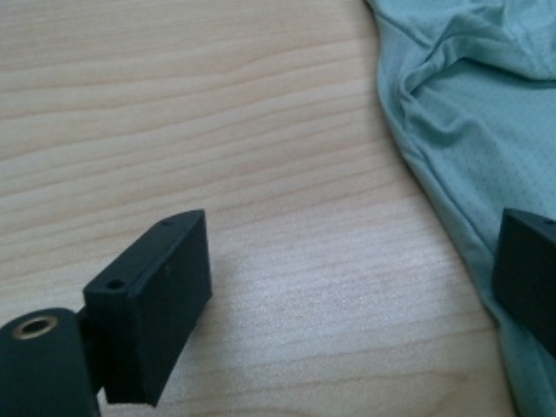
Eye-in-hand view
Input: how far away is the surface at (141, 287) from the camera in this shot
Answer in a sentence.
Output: It's roughly 0.06 m from the lens.
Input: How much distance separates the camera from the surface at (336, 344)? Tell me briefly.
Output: 0.10 m or so.
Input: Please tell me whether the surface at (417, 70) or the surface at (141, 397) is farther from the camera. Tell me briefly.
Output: Farther: the surface at (417, 70)
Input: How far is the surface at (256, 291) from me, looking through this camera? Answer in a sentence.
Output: It's 0.11 m away.
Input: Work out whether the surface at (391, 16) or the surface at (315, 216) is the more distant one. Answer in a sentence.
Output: It's the surface at (391, 16).
